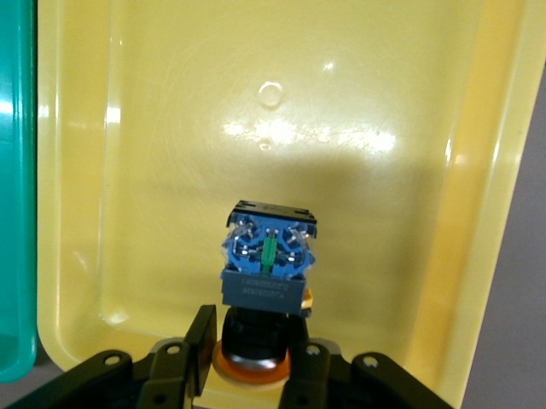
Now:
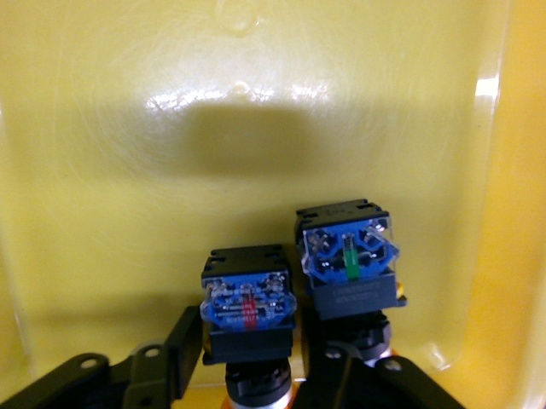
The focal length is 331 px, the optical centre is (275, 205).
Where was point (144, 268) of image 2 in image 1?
[183, 249]
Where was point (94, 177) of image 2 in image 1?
[165, 183]
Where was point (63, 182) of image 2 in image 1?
[146, 183]
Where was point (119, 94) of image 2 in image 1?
[191, 134]
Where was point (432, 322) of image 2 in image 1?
[384, 335]
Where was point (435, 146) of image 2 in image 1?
[397, 200]
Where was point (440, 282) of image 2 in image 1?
[393, 304]
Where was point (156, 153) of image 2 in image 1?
[206, 174]
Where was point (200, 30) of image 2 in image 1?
[246, 102]
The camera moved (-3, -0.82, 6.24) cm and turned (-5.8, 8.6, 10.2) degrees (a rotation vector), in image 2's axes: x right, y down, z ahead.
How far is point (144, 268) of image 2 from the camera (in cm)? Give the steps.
Match in image 1: (183, 249)
Lens distortion: small
With the camera's turn undone = (183, 249) rotated by (5.8, -8.6, -10.2) degrees = (135, 238)
Parallax in y = 238 - 268 = -30 px
Pixels from centre = 238 - 205 = 33 px
Depth = (focal length * move down - pixels from centre * move ahead) / parallax = (331 * (-0.82) - 33 * 6.24) / (-30) = (-271.42 - 205.92) / (-30) = -477.34 / (-30) = 15.9 cm
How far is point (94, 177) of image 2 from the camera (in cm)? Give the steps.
Match in image 1: (165, 183)
Lens distortion: small
With the camera's turn undone = (165, 183) rotated by (5.8, -8.6, -10.2) degrees = (100, 173)
Parallax in x = 100 - 94 = 6 px, too small to triangulate
Estimated depth ≈ 13.9 cm
